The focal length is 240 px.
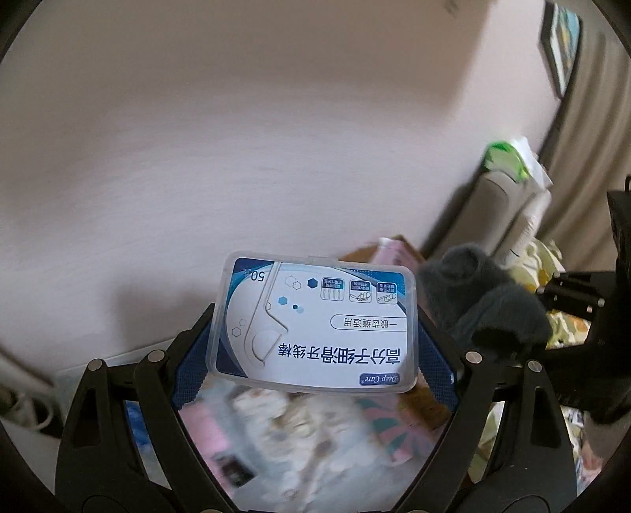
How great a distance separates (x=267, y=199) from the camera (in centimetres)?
21.1

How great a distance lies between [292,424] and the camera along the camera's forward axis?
0.278m

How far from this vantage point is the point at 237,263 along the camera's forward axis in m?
0.102

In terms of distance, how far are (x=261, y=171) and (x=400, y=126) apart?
0.167m

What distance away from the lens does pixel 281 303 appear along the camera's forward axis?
9.5 cm

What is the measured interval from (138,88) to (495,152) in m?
0.622

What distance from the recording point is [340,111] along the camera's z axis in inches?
7.34

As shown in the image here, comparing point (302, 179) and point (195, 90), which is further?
point (302, 179)

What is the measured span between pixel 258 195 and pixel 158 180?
0.087 metres

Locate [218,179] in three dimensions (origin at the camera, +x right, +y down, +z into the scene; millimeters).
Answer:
(-74, -55, 170)

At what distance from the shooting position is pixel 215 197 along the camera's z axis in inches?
7.04

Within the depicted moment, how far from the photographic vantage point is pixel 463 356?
2.84 inches

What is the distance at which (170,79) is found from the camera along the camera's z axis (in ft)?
0.329

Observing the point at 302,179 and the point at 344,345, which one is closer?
the point at 344,345

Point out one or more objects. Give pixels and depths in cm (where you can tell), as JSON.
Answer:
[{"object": "pale wall", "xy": [275, 138], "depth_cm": 17.3}, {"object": "clear plastic floss-pick box", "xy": [315, 323]}, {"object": "floral cloth", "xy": [315, 434], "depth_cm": 27.2}]

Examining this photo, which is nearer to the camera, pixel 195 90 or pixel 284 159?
pixel 195 90

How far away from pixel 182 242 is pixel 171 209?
36 mm

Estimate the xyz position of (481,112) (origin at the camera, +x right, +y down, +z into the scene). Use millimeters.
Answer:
(300, -252, 310)
